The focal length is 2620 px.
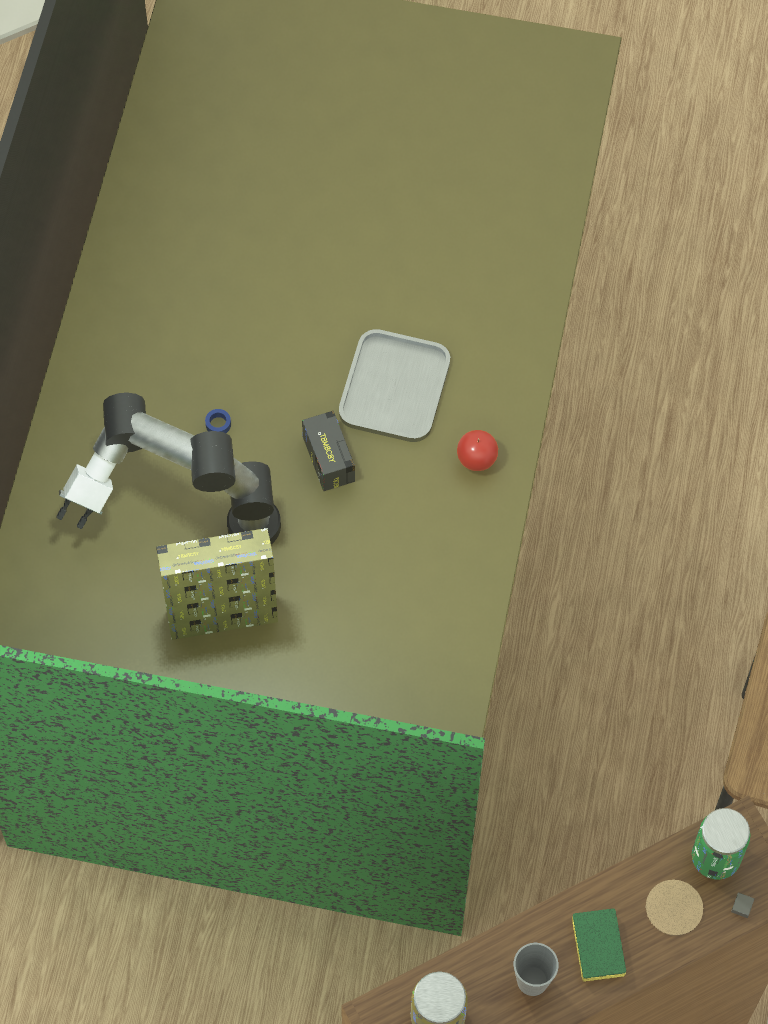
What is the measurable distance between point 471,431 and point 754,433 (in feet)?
4.207

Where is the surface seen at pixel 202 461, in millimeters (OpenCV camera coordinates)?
(-318, -89, 4590)

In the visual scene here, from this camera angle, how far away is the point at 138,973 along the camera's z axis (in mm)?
5431

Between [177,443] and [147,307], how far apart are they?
0.543m

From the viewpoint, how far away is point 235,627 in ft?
15.703

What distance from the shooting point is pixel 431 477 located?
4.933 meters

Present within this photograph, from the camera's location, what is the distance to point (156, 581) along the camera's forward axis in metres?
4.835

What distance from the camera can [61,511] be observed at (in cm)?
476.6

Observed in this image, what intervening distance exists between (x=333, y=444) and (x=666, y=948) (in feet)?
3.863

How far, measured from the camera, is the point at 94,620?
4.800 m

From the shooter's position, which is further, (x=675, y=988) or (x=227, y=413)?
(x=227, y=413)

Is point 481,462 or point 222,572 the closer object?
point 222,572

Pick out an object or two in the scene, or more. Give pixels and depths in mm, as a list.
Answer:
- tray (394, 385): 5015 mm

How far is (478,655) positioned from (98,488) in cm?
75.4

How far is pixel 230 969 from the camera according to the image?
5436 millimetres

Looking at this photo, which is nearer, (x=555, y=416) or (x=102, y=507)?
(x=102, y=507)

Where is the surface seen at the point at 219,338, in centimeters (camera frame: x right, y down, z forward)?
(-31.8, -33.5, 506.1)

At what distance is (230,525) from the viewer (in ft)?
15.904
